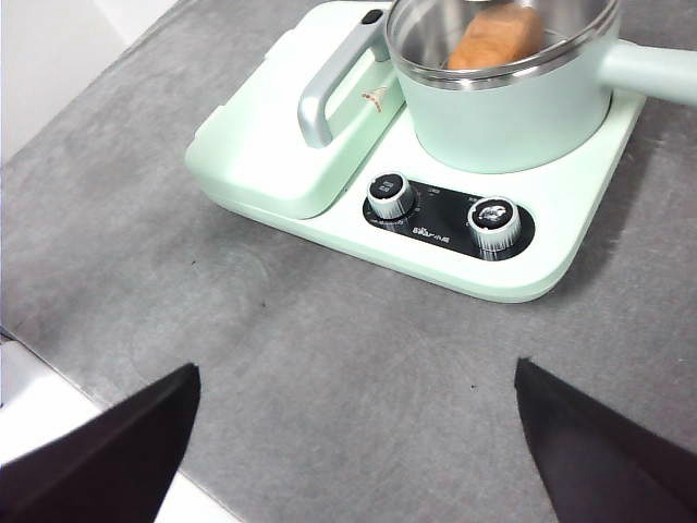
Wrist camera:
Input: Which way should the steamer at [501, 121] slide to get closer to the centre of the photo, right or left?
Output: Left
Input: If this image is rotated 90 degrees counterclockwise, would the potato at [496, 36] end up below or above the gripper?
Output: Above
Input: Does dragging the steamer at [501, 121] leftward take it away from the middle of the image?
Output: No
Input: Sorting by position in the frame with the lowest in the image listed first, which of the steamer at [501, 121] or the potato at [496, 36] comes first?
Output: The steamer
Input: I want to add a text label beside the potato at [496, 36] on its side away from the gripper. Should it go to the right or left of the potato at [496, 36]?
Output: Right
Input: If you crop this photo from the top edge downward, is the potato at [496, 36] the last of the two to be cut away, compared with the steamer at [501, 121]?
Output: No
